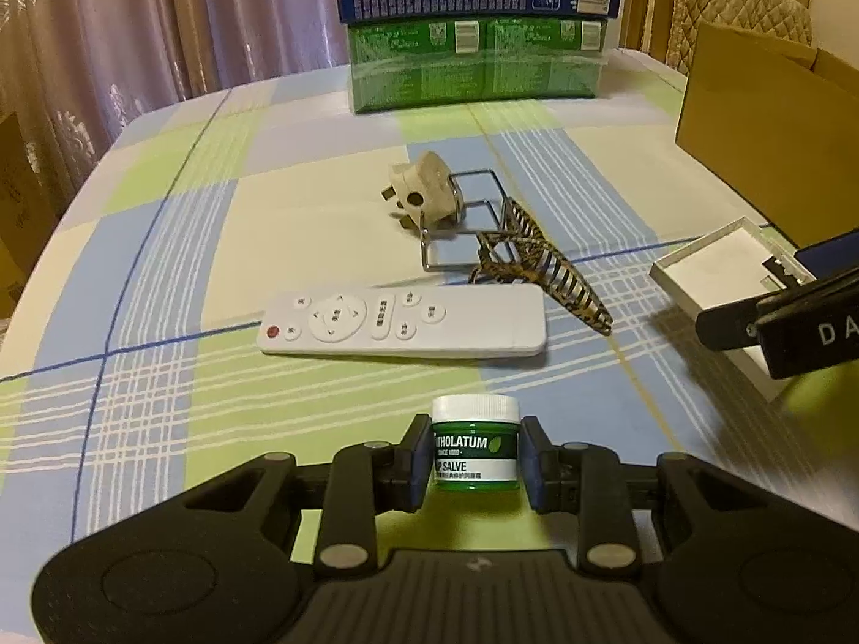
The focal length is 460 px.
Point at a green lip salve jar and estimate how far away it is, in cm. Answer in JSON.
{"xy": [477, 430], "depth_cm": 13.9}
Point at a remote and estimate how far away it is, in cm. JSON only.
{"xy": [426, 319], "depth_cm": 21.4}
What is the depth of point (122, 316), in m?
0.228
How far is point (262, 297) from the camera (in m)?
0.243
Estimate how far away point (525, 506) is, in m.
0.168
